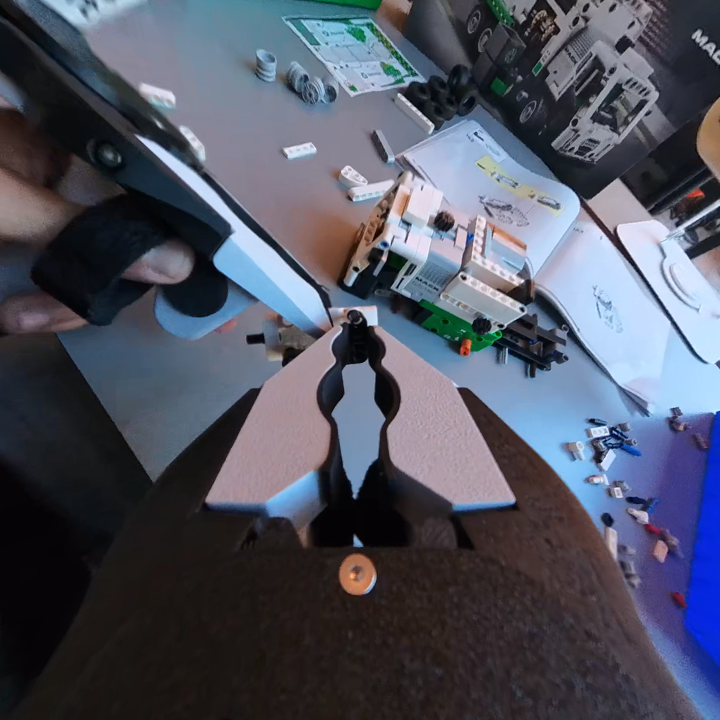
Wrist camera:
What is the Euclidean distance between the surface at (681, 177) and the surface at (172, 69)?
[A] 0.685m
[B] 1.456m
[B]
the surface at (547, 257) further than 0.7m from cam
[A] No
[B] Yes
[A]
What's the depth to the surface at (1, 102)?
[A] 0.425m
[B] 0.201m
[B]
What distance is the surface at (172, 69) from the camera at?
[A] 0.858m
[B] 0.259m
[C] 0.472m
[B]
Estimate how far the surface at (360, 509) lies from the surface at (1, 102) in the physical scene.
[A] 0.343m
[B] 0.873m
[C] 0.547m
[A]
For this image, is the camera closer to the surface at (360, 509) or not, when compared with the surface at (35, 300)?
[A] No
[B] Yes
[A]
